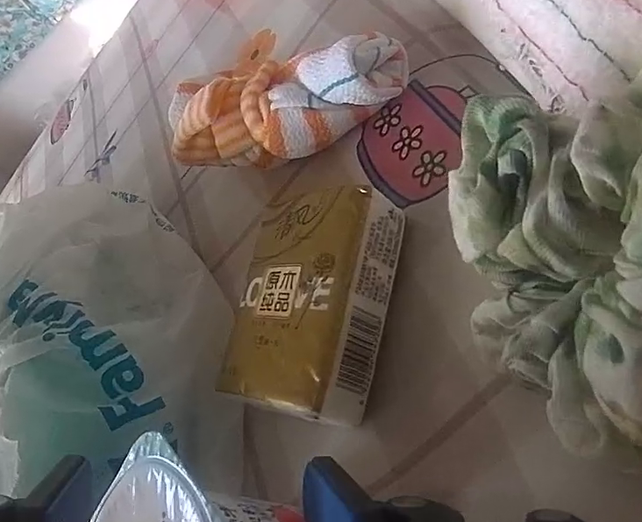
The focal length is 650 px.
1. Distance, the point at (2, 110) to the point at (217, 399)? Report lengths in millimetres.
2029 mm.
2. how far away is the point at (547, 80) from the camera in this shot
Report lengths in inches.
6.6 in.
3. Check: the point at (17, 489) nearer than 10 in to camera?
Yes.
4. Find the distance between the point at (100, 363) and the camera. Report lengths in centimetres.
23.0 cm.
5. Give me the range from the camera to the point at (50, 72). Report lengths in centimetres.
191.0 cm.
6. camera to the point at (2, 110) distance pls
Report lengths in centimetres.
193.1 cm.
